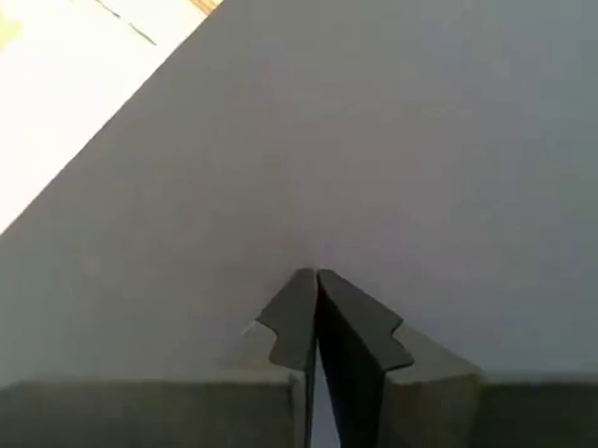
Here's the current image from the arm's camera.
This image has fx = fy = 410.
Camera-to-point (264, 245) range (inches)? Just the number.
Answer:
4.4
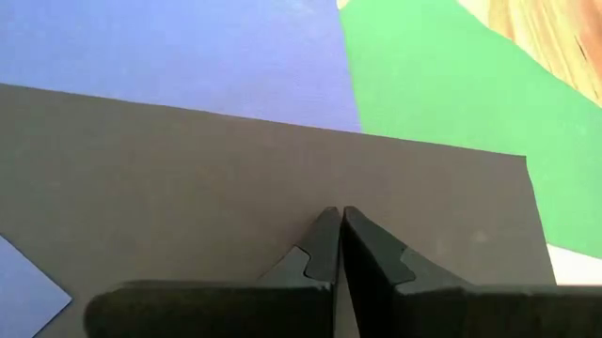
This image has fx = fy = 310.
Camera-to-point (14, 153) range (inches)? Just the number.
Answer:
3.6
